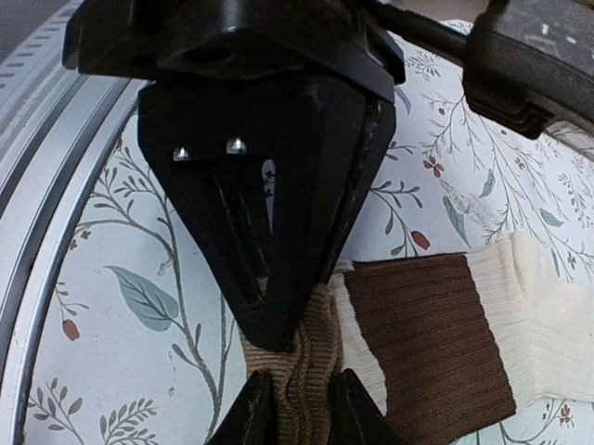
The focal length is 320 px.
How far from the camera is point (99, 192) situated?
11.8 cm

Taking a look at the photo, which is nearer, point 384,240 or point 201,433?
point 201,433

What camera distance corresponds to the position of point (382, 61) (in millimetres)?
95

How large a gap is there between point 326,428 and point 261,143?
88 millimetres

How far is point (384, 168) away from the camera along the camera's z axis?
162 mm

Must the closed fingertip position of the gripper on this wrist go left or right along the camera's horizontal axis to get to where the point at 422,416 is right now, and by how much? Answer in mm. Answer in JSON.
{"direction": "right", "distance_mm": 47}

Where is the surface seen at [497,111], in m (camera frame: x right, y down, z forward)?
(0.042, -0.023, 0.055)

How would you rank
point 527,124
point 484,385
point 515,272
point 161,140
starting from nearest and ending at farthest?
1. point 527,124
2. point 161,140
3. point 484,385
4. point 515,272

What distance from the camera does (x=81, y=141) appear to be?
0.126m

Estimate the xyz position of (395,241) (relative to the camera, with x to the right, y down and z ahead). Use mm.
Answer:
(45, 10, 142)

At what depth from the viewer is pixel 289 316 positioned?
85 mm

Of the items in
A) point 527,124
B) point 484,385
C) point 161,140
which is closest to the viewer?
point 527,124

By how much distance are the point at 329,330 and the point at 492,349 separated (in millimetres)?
91

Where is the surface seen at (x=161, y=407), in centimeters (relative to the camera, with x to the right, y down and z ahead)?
(-4.6, 6.3, 8.8)

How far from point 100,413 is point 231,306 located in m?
0.063

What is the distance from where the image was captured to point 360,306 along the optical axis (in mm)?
117

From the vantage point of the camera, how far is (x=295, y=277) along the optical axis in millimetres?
78

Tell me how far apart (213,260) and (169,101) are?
48 mm

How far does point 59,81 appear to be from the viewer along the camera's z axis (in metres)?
0.139

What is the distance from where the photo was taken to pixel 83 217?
0.111 metres

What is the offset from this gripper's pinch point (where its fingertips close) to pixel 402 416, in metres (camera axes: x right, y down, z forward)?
(0.038, 0.022, 0.006)

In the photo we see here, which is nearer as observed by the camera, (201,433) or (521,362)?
(201,433)

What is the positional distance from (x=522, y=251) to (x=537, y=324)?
43mm

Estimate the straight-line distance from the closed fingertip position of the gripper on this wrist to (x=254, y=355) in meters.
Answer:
0.018

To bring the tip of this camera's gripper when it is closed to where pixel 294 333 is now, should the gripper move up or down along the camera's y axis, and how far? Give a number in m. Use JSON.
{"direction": "up", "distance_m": 0.018}

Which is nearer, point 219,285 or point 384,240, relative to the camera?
point 219,285

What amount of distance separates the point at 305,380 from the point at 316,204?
5.7cm
